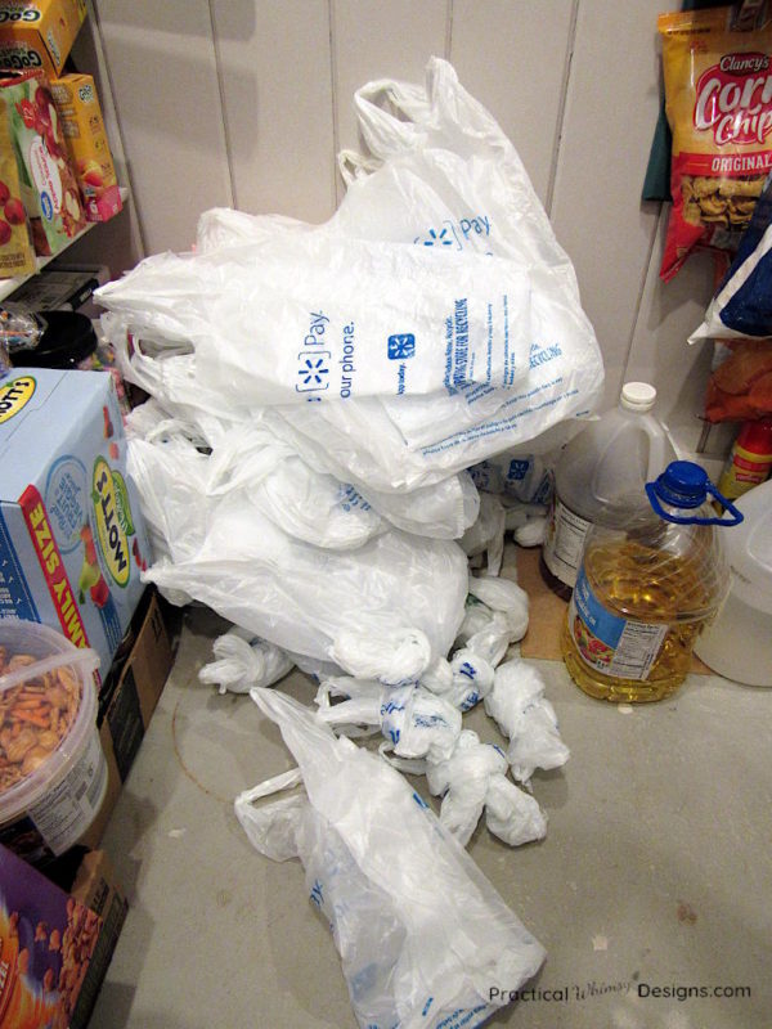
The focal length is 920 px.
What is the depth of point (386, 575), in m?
0.949
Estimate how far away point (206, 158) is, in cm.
105.6
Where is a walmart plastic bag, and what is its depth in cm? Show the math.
Pixel: (403, 376)
Opposite edges: (102, 302), (573, 287)
Apparent size = sqrt((573 - 102)**2 + (302 - 287)**2) = 471 px
Actual size ~ 45.4 cm
Distance = focal length * actual size / apparent size = 920 * 45.4 / 471 = 88.7 cm
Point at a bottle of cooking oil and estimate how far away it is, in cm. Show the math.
Pixel: (649, 589)
Opposite edges: (600, 697), (700, 468)
Apparent size = sqrt((700 - 600)**2 + (697 - 468)**2) = 250 px
Actual size ~ 26.0 cm
Distance = focal length * actual size / apparent size = 920 * 26.0 / 250 = 95.7 cm
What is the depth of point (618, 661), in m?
0.949
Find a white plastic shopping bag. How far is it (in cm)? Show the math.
Pixel: (291, 566)
Opposite edges: (142, 507), (456, 628)
Apparent size = sqrt((456 - 142)**2 + (628 - 507)**2) = 337 px
Actual size ~ 34.0 cm
Distance = focal length * actual size / apparent size = 920 * 34.0 / 337 = 92.8 cm
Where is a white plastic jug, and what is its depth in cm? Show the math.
Pixel: (601, 477)
Opposite edges: (544, 578), (652, 387)
Apparent size = sqrt((652 - 544)**2 + (578 - 387)**2) = 219 px
Actual size ~ 24.9 cm
Distance = focal length * actual size / apparent size = 920 * 24.9 / 219 = 104.6 cm
